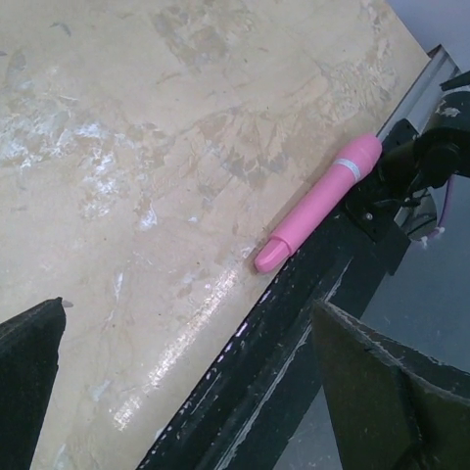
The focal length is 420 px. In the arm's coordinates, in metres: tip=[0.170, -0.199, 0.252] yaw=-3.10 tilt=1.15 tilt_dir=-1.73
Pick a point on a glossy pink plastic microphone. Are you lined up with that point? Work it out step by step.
Glossy pink plastic microphone: at (357, 157)
Where the gripper would land if it went straight down: (82, 334)
Gap right in the picture: about 0.293 m
Gap up in the picture: about 0.211 m
Picture right, in the arm's axes = (cos(yaw), sin(yaw)) = (cos(-3.10), sin(-3.10)) = (-0.999, -0.042)
Picture up, in the arm's axes = (-sin(yaw), cos(yaw)) = (0.042, -0.999)
Move = gap right * picture right + gap up * picture up = 0.293 * (-0.999, -0.042) + 0.211 * (0.042, -0.999) = (-0.284, -0.223) m
Goal = tip + move = (0.170, -0.199) + (-0.284, -0.223) = (-0.114, -0.422) m
Distance to move = sqrt((-0.284)^2 + (-0.223)^2) = 0.361 m
Lined up (within 0.02 m)? 0.361 >= 0.02, so no
